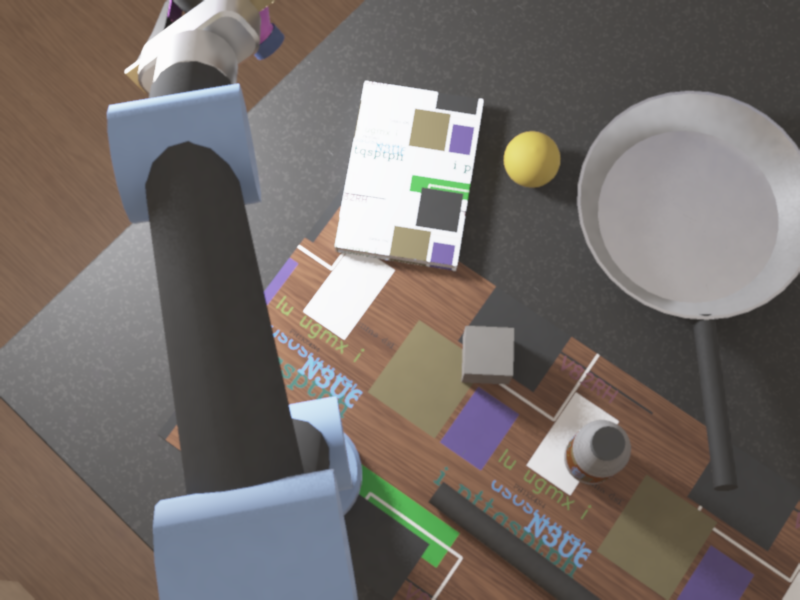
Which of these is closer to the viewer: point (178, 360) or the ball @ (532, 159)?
Point (178, 360)
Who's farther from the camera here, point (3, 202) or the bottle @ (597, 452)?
Point (3, 202)
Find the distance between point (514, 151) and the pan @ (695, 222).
About 8.0 in
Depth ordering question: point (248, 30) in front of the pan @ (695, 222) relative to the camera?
Yep
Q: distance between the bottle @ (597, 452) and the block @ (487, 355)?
About 5.9 in
